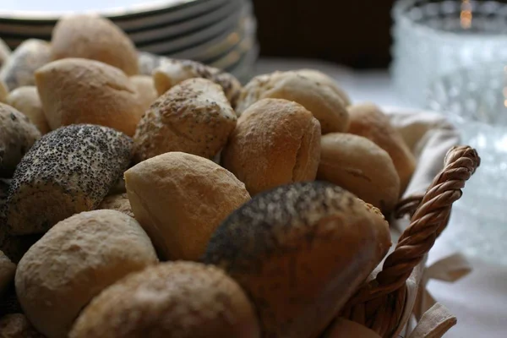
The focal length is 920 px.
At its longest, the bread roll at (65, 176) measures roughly 7.7 centimetres.
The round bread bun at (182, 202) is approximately 6.0 centimetres in width.
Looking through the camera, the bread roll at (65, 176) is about 48.5 centimetres away.
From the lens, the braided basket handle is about 45.4 centimetres away.
